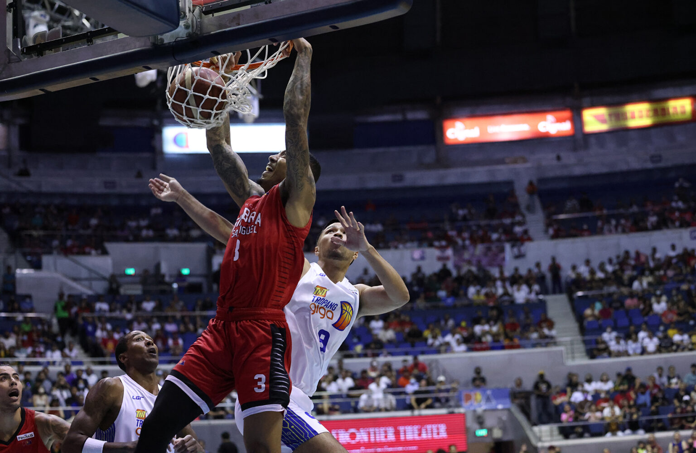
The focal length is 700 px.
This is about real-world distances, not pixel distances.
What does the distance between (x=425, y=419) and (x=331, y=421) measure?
2.07 meters

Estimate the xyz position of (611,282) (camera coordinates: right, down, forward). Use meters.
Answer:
(7.92, 1.68, 21.17)

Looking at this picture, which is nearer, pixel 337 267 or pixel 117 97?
pixel 337 267

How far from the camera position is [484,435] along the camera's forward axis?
16.0 m

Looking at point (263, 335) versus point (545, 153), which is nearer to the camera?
point (263, 335)

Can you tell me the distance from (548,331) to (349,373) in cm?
603

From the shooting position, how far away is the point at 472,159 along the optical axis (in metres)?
28.5

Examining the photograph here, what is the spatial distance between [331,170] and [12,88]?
80.8 feet

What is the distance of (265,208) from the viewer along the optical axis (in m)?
3.71

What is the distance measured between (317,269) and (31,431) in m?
2.56

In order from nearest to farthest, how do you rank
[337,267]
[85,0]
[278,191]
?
[85,0]
[278,191]
[337,267]

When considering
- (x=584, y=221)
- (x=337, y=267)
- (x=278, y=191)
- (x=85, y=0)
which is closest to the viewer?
(x=85, y=0)

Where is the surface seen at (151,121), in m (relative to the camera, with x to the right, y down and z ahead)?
(-7.92, -4.24, 28.36)

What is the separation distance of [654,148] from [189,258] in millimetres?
18030

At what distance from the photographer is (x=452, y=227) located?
26.3 meters

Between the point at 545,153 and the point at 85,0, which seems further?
the point at 545,153

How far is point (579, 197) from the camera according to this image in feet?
89.3

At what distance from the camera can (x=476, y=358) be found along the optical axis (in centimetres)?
1864

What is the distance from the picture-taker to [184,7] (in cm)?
351

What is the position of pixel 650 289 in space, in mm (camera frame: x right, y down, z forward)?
(8619, 1798, 20062)

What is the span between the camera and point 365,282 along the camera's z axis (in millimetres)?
22297

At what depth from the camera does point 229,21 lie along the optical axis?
346 centimetres

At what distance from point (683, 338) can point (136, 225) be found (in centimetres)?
1893
